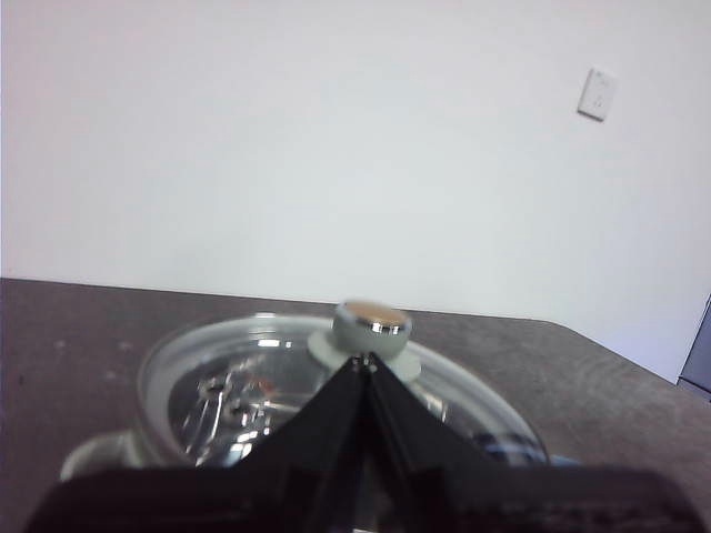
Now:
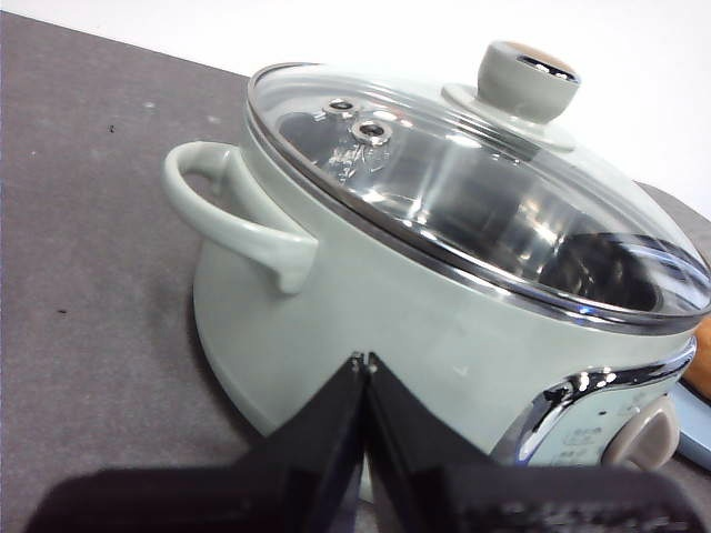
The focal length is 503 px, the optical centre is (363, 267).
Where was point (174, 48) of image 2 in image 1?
[87, 275]
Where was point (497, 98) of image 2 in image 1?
[348, 349]
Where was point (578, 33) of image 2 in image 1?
[446, 215]
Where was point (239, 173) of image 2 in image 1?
[128, 460]
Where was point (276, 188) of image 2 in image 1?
hidden
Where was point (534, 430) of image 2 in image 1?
out of view
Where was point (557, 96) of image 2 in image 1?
[393, 343]
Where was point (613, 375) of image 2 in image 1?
out of view
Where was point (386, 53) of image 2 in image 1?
[287, 252]
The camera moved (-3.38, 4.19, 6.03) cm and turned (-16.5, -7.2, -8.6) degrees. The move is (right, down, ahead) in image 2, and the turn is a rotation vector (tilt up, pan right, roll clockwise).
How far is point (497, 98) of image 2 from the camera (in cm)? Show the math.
In image 1: (348, 349)
Lens distortion: small
Without the rotation = (348, 349) rotated by (16.5, 7.2, 8.6) degrees = (410, 205)
Parallax in y = 205 - 98 = 107 px
Pixels from centre = 205 - 267 = -62 px
Depth = (focal length · move down - pixels from centre · move ahead) / parallax = (503 · 4.19 - (-62) · 6.03) / 107 = (2107.57 - (-373.86)) / 107 = 2481.43 / 107 = 23.2 cm
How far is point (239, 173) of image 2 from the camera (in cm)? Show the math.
In image 1: (128, 460)
Lens distortion: small
Without the rotation = (128, 460) rotated by (16.5, 7.2, 8.6) degrees = (198, 273)
Parallax in y = 273 - 173 = 100 px
Pixels from centre = 273 - 267 = 6 px
Depth = (focal length · move down - pixels from centre · move ahead) / parallax = (503 · 4.19 - 6 · 6.03) / 100 = (2107.57 - 36.18) / 100 = 2071.39 / 100 = 20.7 cm
